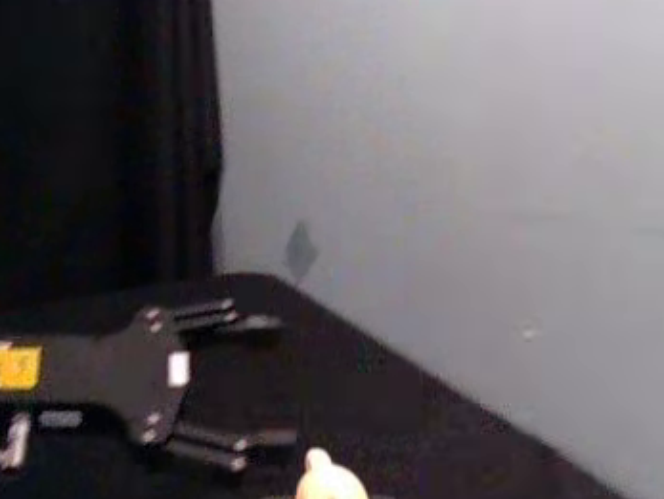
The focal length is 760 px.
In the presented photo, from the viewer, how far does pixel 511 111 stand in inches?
21.44

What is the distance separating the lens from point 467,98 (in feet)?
1.903

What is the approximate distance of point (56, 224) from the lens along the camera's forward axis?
97.0cm

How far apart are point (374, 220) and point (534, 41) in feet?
0.791

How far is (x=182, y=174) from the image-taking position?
38.28 inches

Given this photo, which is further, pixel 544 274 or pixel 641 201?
pixel 544 274

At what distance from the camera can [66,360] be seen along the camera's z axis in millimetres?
357

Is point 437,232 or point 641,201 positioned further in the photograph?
point 437,232

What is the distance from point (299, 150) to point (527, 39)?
327 mm

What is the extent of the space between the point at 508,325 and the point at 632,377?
109 mm

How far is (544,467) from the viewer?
521 mm

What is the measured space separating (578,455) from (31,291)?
0.728 metres

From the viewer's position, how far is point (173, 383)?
14.03 inches

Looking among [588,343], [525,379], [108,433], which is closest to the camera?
[108,433]

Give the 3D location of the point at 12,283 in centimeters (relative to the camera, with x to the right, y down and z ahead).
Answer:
(-41.7, 4.5, 96.0)

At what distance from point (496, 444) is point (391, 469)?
0.280 ft

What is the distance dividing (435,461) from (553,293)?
145 mm

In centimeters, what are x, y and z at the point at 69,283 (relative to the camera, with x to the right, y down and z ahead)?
(-35.5, 4.7, 100.0)

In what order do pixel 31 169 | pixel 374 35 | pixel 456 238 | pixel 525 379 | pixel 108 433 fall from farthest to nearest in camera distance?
pixel 31 169, pixel 374 35, pixel 456 238, pixel 525 379, pixel 108 433

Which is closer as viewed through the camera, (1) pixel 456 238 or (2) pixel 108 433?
(2) pixel 108 433

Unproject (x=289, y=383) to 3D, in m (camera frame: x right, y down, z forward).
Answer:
(-0.036, 0.114, 0.637)

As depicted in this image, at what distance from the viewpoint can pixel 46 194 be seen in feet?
3.126

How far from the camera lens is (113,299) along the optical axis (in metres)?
0.816
